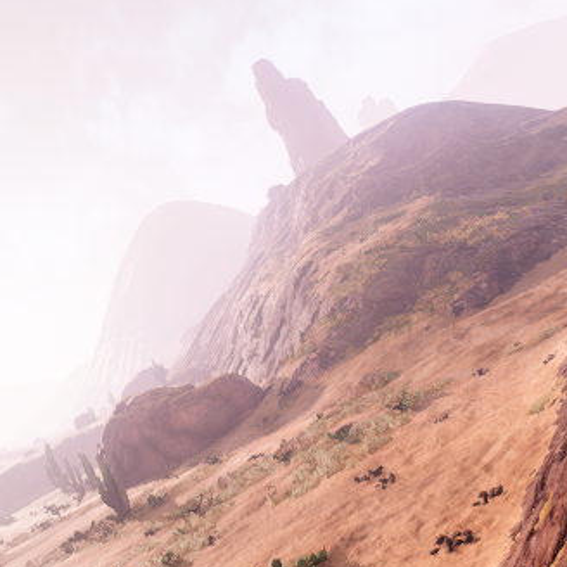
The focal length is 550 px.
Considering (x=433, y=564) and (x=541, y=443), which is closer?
(x=433, y=564)

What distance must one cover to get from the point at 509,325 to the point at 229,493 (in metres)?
13.3

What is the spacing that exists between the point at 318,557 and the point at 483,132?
6660 centimetres

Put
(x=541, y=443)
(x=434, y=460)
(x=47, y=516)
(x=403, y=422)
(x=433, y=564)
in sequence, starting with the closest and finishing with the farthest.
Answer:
(x=433, y=564)
(x=541, y=443)
(x=434, y=460)
(x=403, y=422)
(x=47, y=516)

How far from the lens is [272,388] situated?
35.1m

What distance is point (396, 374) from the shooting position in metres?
26.0

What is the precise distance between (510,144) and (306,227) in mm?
24534

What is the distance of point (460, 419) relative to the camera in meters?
15.5

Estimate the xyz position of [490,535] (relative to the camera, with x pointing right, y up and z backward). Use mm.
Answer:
(3029, -3750, -9062)

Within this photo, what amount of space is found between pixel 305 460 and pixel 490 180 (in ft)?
150

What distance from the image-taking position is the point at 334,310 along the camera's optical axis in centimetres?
3875

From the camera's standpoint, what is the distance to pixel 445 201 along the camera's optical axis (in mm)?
51867

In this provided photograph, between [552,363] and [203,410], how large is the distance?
23.1 meters

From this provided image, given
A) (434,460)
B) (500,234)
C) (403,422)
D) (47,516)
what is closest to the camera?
(434,460)

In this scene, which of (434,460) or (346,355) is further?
(346,355)

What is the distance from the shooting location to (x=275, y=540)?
1346cm

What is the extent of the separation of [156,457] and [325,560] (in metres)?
24.7

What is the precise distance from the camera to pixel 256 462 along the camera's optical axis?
22.7 m

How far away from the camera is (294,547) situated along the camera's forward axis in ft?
41.0

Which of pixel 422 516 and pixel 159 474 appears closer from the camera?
pixel 422 516

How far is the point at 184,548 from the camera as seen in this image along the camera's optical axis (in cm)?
1591

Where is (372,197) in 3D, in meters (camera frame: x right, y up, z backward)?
(9.83, 10.00, -64.57)

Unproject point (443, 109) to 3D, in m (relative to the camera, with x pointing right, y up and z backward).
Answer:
(21.14, 23.71, -76.28)
